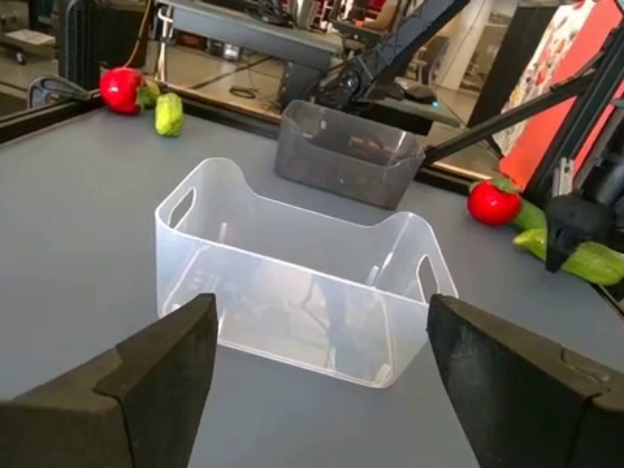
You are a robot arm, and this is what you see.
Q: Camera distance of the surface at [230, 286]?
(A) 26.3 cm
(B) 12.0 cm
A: (A) 26.3 cm
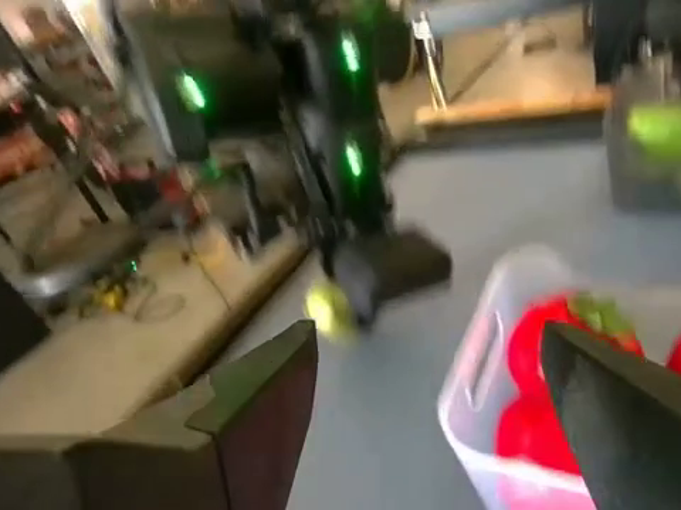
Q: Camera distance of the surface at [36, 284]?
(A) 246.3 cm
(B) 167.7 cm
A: (A) 246.3 cm
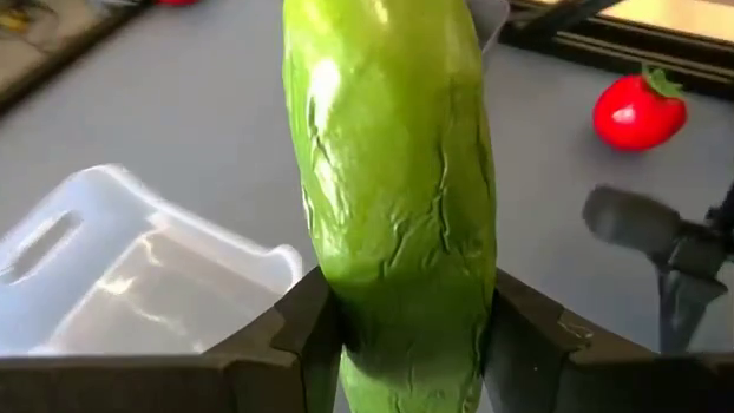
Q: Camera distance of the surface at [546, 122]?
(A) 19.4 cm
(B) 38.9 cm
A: (B) 38.9 cm
